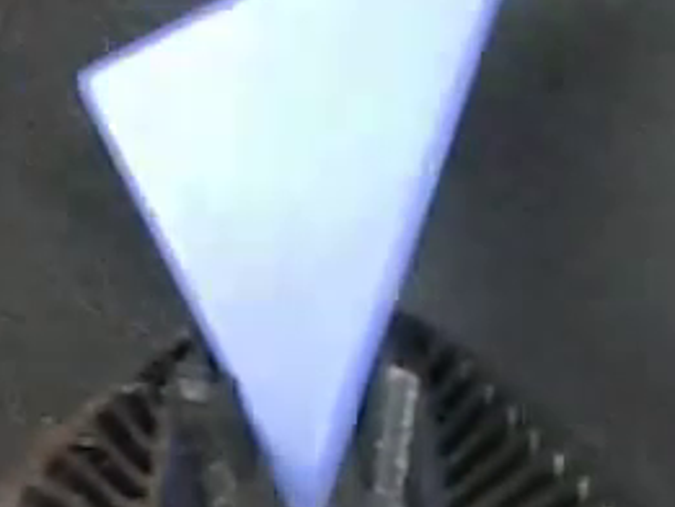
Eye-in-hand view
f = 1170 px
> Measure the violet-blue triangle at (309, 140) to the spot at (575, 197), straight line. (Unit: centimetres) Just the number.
7.7
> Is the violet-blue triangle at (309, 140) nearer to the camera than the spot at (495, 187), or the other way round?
violet-blue triangle at (309, 140)
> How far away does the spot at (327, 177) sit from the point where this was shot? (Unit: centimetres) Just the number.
12.0
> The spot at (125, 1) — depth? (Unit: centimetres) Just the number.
16.5
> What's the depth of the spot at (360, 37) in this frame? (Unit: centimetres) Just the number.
11.8
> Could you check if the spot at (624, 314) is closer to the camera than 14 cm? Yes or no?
No
